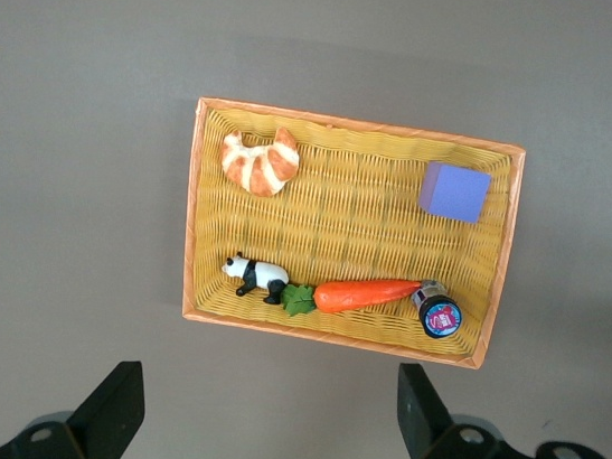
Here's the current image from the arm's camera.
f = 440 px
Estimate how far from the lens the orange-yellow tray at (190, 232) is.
54.6 cm
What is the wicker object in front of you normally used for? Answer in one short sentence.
It is a basket, used for holding or carrying things.
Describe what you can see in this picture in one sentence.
A yellow wicker basket on a grey surface holds a croissant, a purple-blue block, a panda figure, a carrot and a small jar with a dark lid, with two black gripper fingers at the bottom edge.
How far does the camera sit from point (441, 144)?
52.3 cm
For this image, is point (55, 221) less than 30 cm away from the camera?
no
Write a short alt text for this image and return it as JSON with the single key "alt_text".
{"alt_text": "Top-down view of a wicker basket containing assorted small items on a grey surface, with black gripper fingers below."}
